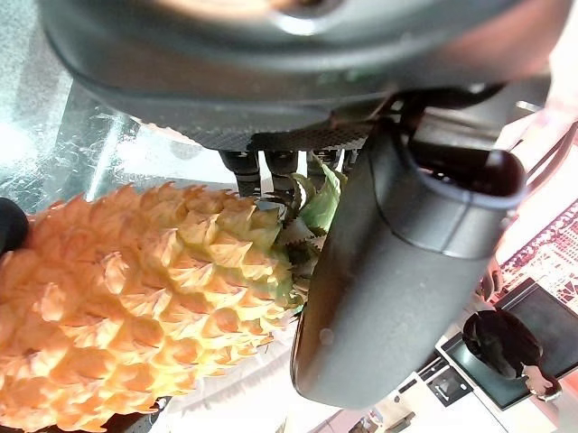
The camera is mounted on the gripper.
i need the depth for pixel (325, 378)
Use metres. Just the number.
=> 0.081
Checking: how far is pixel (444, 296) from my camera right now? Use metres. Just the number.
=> 0.062
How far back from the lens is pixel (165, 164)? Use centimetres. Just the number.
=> 28.3
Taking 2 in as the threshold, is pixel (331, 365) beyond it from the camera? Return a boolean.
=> True
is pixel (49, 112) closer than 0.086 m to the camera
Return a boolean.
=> False
